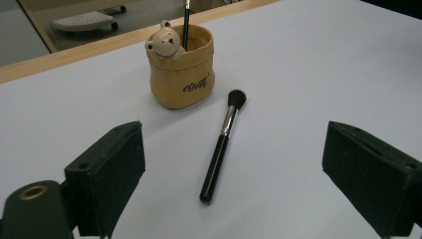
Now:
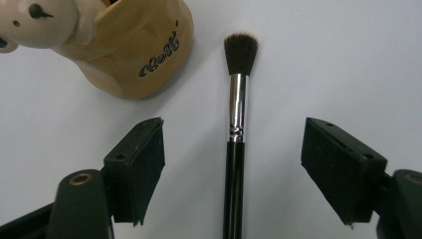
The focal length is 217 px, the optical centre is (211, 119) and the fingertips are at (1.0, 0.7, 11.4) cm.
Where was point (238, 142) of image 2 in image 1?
[226, 135]
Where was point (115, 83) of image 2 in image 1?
[169, 89]
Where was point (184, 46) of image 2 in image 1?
[208, 88]
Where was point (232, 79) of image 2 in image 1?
[229, 108]
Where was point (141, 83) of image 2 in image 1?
[181, 96]
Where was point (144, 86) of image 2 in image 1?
[181, 99]
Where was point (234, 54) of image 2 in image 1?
[232, 96]
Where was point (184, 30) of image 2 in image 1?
[210, 80]
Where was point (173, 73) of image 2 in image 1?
[197, 101]
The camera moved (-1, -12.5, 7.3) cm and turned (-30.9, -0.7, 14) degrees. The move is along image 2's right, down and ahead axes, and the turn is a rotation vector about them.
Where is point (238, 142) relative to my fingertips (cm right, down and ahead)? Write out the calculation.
Same point in image 1: (226, 135)
Lens distortion: small
Corrected for the turn = (226, 135) rotated by (30.9, 0.7, -14) degrees = (219, 6)
Parallax in y = 6 - 142 = -136 px
Pixels from centre = 6 - 119 = -113 px
Depth = (focal length · move down - pixels from centre · move ahead) / parallax = (217 · (-12.5) - (-113) · 7.3) / (-136) = (-2712.5 - (-824.9)) / (-136) = -1887.6 / (-136) = 13.9 cm
Right of the camera = (x - centre x) · depth / focal length = (238 - 211) · 13.9 / 217 = 1.7 cm
Down from the camera = (y - centre y) · depth / focal length = (142 - 119) · 13.9 / 217 = 1.5 cm
Offset = (right, down, depth) - fingertips = (1.7, 1.5, 13.9) - (1.0, 0.7, 11.4) = (0.7, 0.8, 2.5) cm
Between the fingers? no
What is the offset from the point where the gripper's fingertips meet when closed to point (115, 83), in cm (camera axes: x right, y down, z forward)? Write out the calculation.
Same point in image 1: (169, 89)
Lens distortion: small
Corrected for the turn = (169, 89) rotated by (30.9, 0.7, -14) degrees = (137, -38)
Parallax in y = -38 - 83 = -121 px
Pixels from centre = -38 - 119 = -157 px
Depth = (focal length · move down - pixels from centre · move ahead) / parallax = (217 · (-12.5) - (-157) · 7.3) / (-121) = (-2712.5 - (-1146.1)) / (-121) = -1566.4 / (-121) = 12.9 cm
Right of the camera = (x - centre x) · depth / focal length = (115 - 211) · 12.9 / 217 = -5.7 cm
Down from the camera = (y - centre y) · depth / focal length = (83 - 119) · 12.9 / 217 = -2.1 cm
Offset = (right, down, depth) - fingertips = (-5.7, -2.1, 12.9) - (1.0, 0.7, 11.4) = (-6.7, -2.8, 1.5) cm
Between the fingers? no
